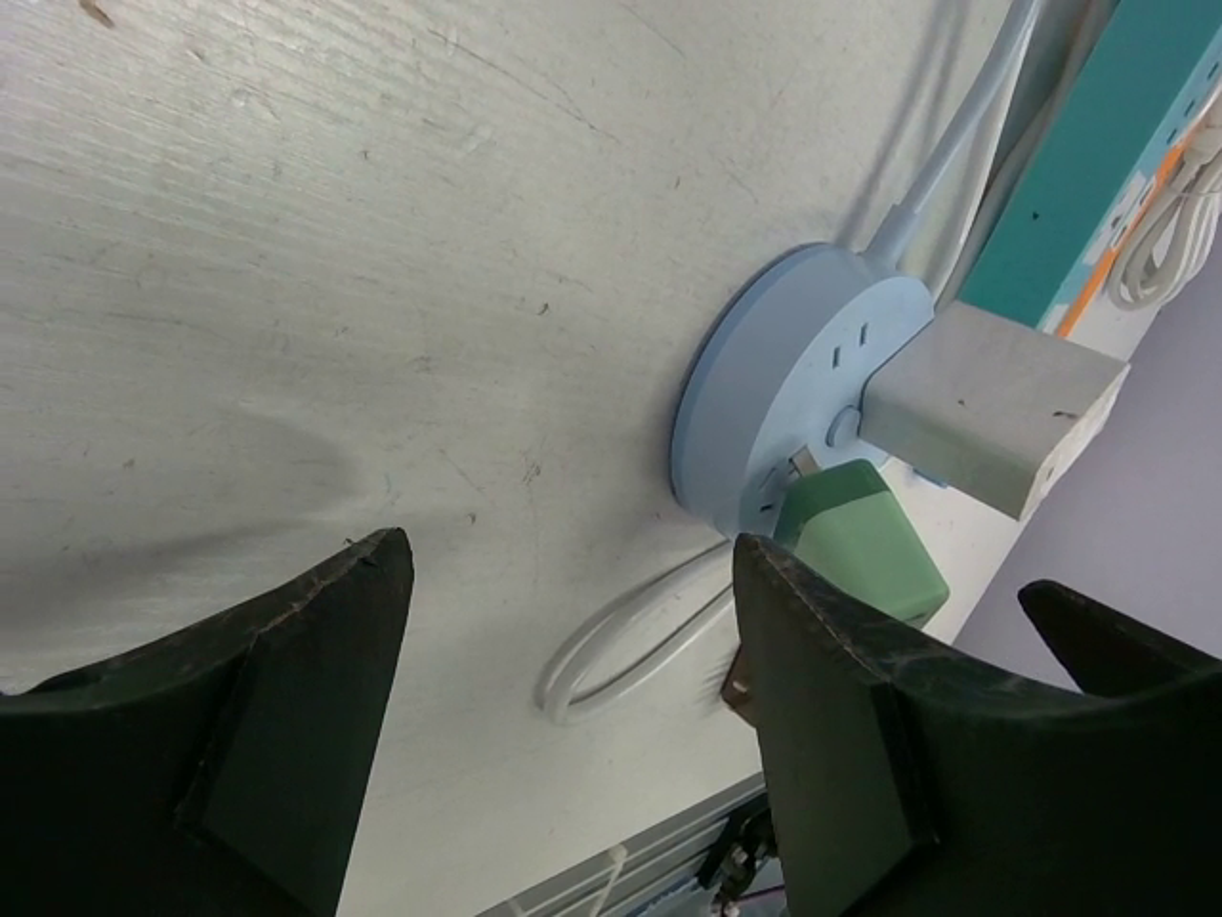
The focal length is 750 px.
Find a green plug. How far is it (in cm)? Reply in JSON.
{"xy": [860, 545], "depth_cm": 19.6}
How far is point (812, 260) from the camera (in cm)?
22.1
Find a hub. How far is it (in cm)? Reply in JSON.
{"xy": [774, 365], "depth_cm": 20.4}
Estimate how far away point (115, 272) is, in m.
0.111
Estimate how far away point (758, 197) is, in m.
0.203
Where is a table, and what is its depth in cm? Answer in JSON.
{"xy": [631, 652], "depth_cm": 28.4}
